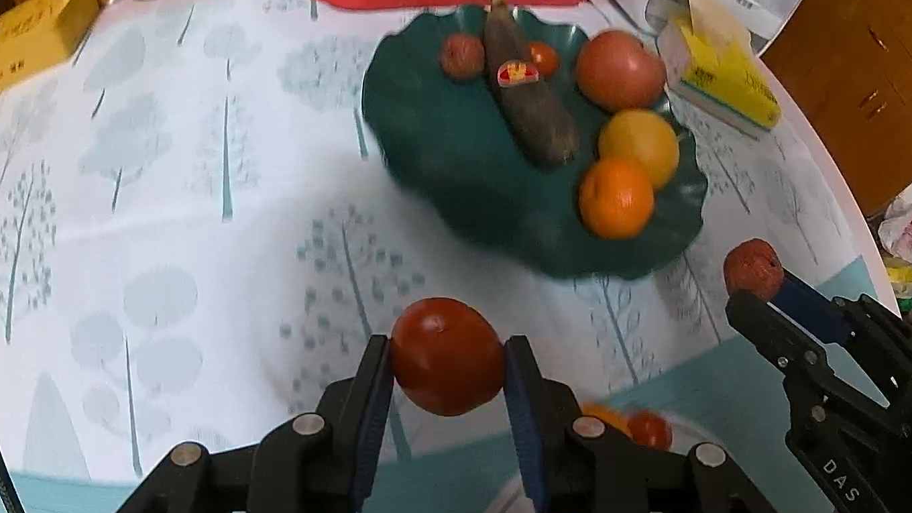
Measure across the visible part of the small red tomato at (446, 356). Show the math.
Physical size ~ 3.6 cm
Opposite edges: (418, 300), (473, 409)
Size in pixels = sqrt((473 - 418)**2 + (409 - 300)**2) = 122 px
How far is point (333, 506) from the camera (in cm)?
6.2
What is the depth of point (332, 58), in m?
0.27
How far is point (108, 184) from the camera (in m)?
0.19
